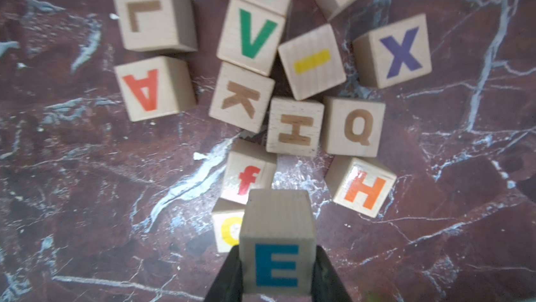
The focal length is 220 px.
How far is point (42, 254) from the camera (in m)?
0.18
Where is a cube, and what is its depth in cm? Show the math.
Position in the image: (278, 229)
Edge pixels: (239, 241), (315, 242)
Size in the image = sqrt((315 - 239)^2 + (242 - 241)^2) = 76 px
Physical size: about 2.9 cm
Depth = focal length * physical size / size in the image = 220 * 2.9 / 76 = 8.4 cm
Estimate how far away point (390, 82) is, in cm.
11.8
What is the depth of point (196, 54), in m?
0.14
